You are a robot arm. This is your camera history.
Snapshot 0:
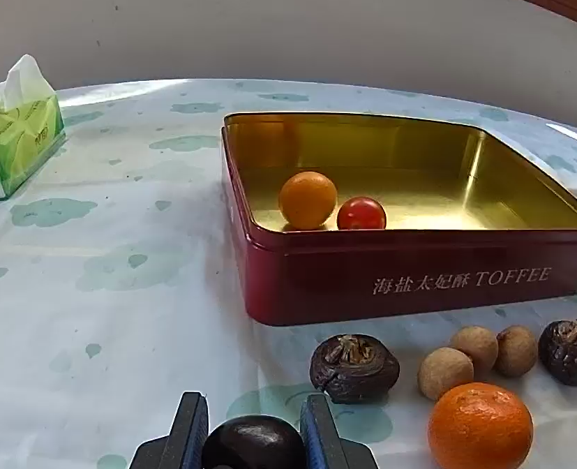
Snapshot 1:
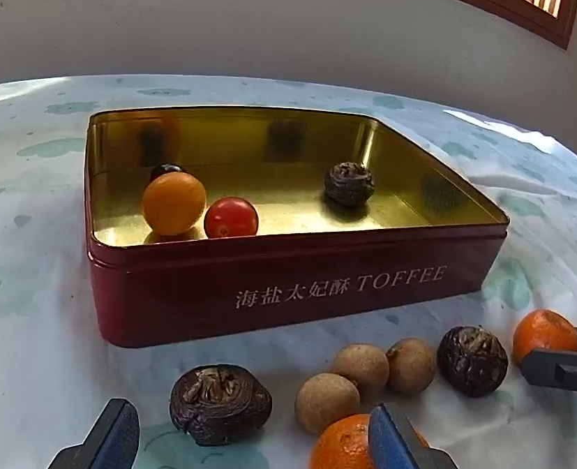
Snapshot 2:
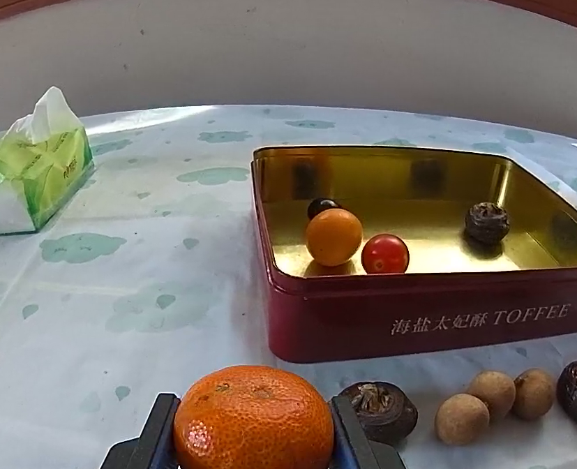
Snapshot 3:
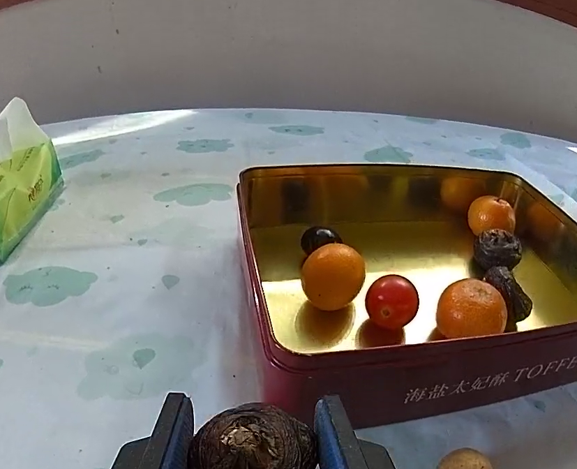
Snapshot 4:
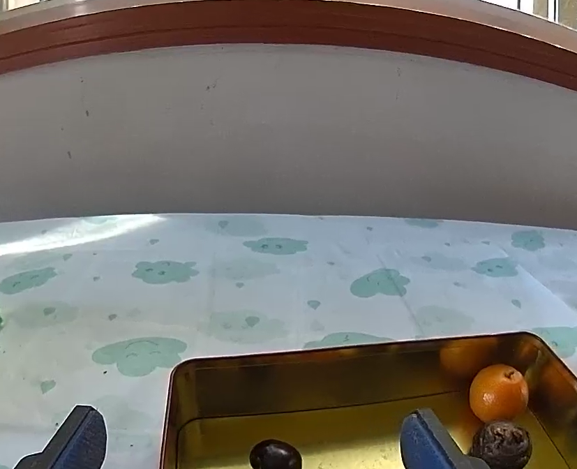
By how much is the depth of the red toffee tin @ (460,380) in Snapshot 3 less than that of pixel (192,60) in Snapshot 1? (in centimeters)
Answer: 50.6 cm
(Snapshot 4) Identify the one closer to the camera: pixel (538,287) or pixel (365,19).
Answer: Pixel (538,287)
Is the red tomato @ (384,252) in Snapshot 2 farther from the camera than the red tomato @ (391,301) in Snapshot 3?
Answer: Yes
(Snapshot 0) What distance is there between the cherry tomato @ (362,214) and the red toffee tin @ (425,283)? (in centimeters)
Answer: 6.4 cm
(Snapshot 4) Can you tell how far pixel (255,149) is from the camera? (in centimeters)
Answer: 62.0 cm
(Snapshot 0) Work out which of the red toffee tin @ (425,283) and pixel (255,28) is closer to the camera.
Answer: The red toffee tin @ (425,283)
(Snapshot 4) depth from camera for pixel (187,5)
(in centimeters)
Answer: 52.8 cm
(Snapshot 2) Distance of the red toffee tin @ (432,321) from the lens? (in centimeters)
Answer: 20.4 cm
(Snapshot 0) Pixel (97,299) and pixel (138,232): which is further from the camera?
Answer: Pixel (138,232)
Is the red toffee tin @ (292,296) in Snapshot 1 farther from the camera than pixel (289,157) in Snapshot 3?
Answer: No
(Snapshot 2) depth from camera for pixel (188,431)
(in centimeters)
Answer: 9.1 cm
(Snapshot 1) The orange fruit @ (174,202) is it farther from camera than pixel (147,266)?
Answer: Yes
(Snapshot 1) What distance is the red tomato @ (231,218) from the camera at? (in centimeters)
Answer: 23.0 cm
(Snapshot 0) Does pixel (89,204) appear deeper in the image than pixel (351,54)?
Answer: No
